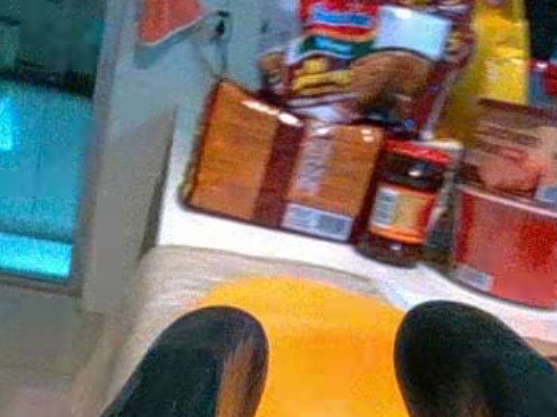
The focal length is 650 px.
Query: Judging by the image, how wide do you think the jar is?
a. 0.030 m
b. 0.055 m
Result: b. 0.055 m
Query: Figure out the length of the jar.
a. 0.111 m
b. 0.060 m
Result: a. 0.111 m
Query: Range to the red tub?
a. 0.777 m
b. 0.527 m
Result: b. 0.527 m
